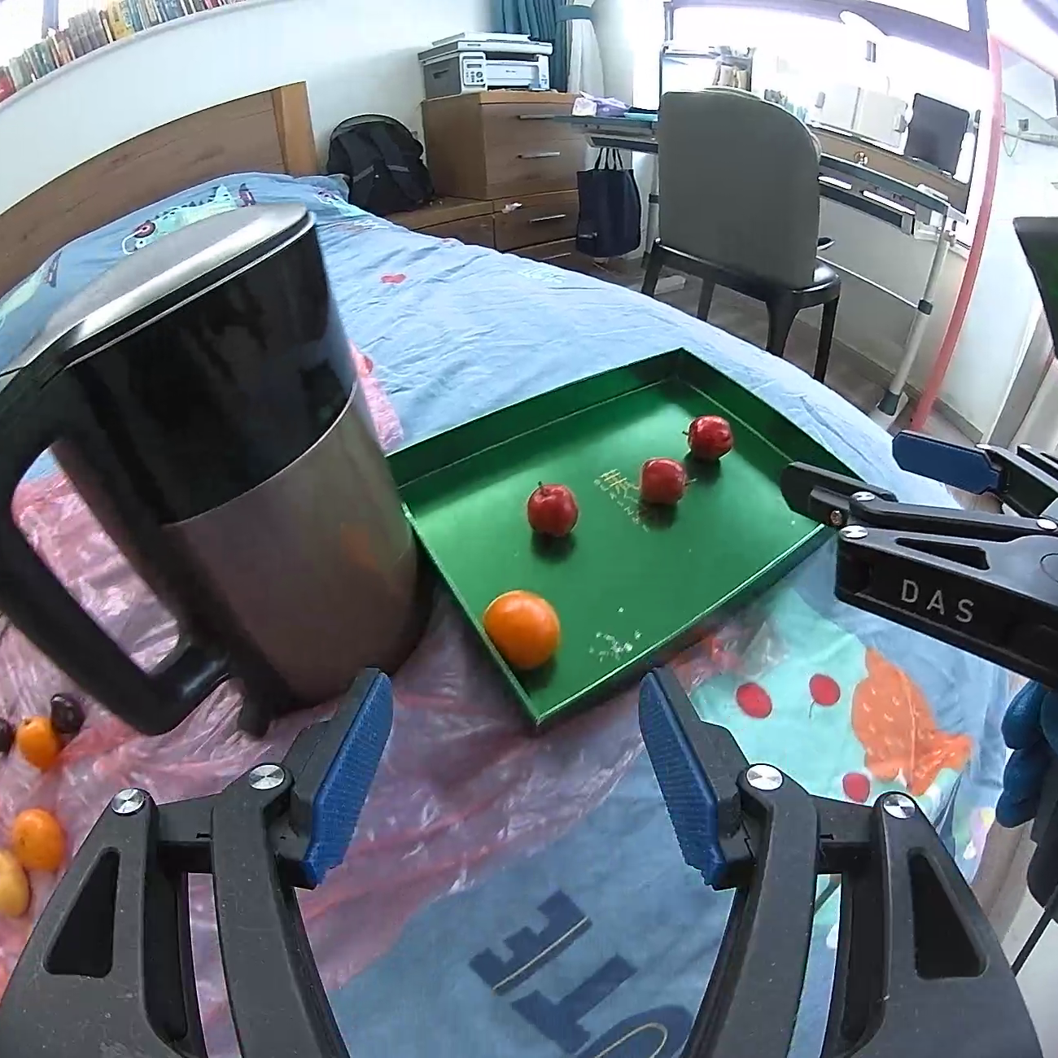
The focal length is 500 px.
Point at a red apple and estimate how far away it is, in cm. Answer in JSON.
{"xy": [551, 509], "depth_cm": 30.8}
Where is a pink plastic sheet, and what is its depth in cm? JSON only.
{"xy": [469, 791], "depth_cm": 22.9}
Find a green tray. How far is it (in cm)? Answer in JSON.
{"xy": [637, 582], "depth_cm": 30.2}
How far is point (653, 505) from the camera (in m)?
0.34
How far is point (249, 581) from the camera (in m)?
0.18
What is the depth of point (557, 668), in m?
0.27
